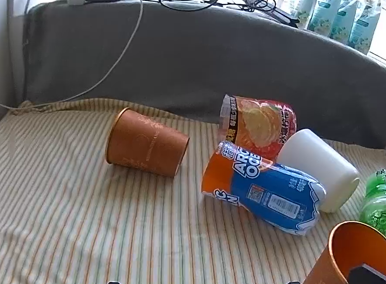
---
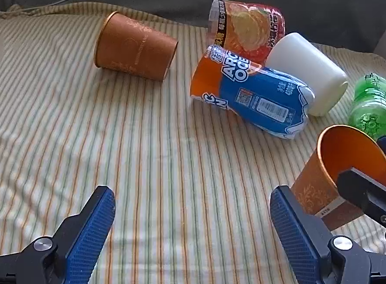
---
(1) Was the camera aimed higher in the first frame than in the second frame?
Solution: yes
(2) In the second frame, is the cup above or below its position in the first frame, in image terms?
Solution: above
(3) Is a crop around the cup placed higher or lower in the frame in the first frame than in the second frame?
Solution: lower
